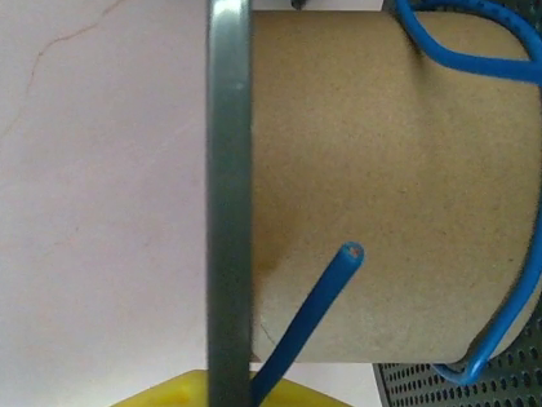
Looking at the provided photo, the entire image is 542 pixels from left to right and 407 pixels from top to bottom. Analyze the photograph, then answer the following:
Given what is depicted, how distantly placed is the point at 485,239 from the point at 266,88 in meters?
0.049

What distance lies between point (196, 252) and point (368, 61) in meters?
0.204

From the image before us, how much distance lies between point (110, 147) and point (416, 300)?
228mm

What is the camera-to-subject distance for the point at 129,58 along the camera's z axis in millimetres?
287

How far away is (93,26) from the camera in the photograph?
287mm

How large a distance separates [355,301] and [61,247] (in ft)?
0.763

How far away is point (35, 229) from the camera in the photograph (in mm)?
287

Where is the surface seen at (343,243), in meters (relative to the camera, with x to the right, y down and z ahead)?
(0.013, 0.007, 0.097)

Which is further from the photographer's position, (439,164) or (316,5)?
(316,5)

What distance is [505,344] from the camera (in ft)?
0.359

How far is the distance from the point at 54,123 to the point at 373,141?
0.244m

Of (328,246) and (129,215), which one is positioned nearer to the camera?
(328,246)

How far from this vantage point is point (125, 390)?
11.32 inches

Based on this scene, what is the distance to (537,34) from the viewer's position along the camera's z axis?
100mm

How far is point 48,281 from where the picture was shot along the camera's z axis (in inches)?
11.29

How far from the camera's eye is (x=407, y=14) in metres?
0.106

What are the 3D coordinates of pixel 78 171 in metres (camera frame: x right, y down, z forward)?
(-0.113, -0.019, 0.287)

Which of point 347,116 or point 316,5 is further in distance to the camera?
point 316,5

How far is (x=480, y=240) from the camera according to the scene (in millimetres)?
97

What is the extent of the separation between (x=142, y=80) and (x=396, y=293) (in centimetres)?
22.9

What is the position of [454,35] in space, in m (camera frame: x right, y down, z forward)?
(0.037, -0.034, 0.106)
